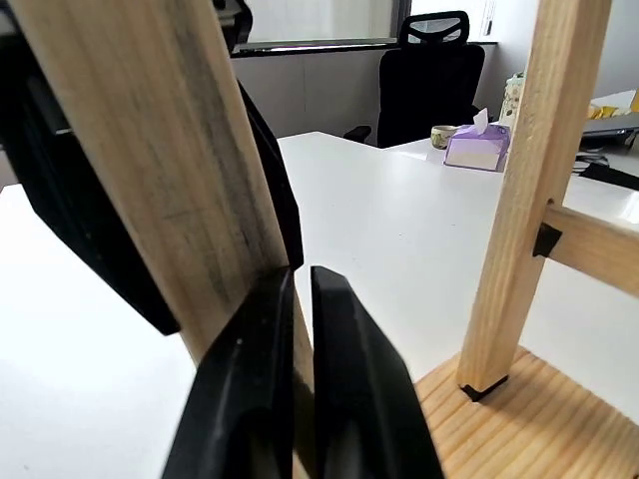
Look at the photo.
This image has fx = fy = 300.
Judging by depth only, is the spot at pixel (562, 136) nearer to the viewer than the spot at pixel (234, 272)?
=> no
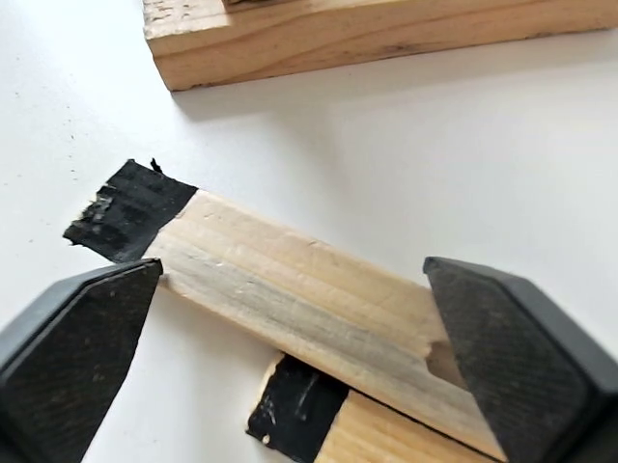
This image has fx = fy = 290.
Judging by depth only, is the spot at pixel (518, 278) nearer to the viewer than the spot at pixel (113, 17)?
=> yes
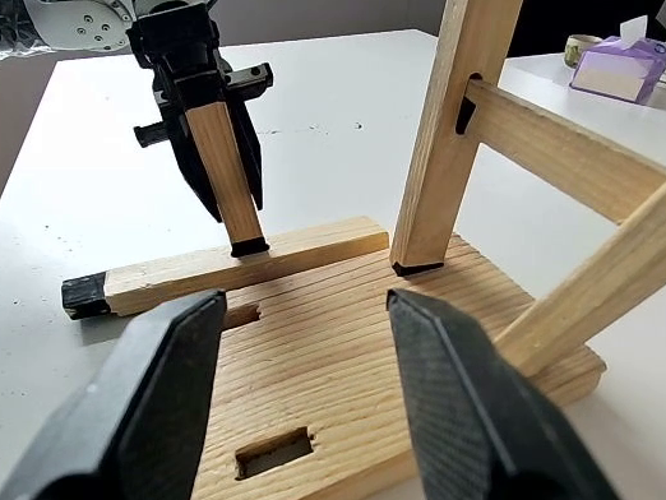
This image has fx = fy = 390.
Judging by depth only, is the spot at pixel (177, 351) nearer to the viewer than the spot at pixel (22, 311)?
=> yes
